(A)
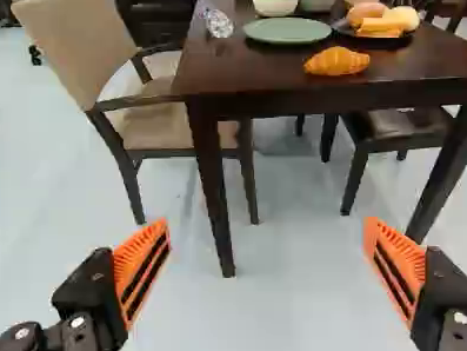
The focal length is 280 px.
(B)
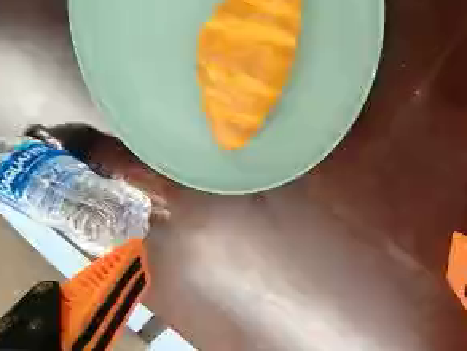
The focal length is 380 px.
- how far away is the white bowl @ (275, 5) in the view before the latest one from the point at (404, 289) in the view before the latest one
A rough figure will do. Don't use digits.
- one hundred one centimetres
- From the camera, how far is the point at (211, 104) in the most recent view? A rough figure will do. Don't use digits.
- twenty-seven centimetres
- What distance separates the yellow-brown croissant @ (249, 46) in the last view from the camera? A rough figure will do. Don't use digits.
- twenty-four centimetres
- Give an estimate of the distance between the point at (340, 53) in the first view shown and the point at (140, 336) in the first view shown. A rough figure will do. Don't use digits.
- ninety-seven centimetres
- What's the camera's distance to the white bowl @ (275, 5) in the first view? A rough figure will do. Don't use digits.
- ninety-one centimetres
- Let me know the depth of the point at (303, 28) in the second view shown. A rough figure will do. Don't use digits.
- twenty-six centimetres
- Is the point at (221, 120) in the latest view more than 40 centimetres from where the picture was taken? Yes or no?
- no
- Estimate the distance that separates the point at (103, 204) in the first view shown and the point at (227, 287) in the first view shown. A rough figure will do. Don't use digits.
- sixty-nine centimetres
